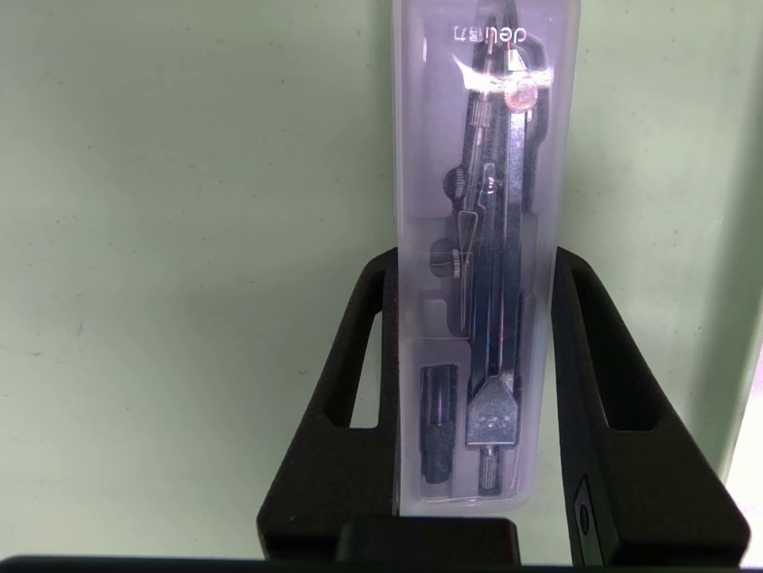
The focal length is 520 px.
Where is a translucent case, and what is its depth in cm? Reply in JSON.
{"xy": [483, 50], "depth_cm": 12.9}
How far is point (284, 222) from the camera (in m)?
0.127
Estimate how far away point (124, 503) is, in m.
0.160
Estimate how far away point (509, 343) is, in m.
0.151
